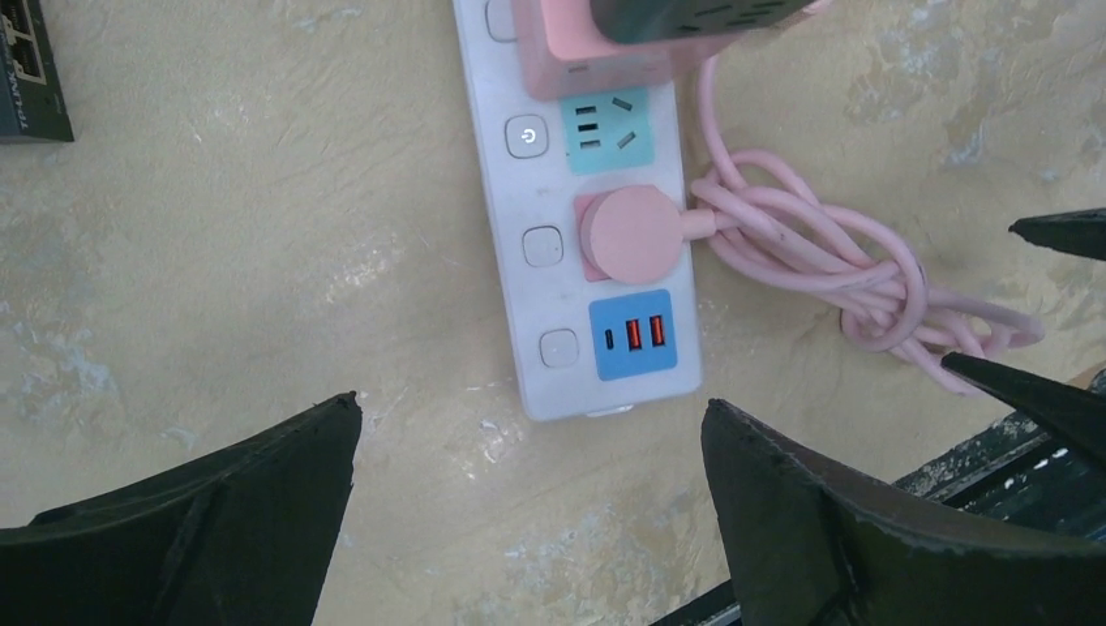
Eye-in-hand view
Using a camera frame where z increases straight out from the lens, is the z value of the white power strip seen at column 604, row 333 smaller than that of the pink power block seen at column 578, row 64?
=> No.
Adding atmospheric haze in post, where far objects fade toward gray, which of the pink power block seen at column 578, row 64 or the white power strip seen at column 604, row 333 would fade more toward gray?
=> The white power strip.
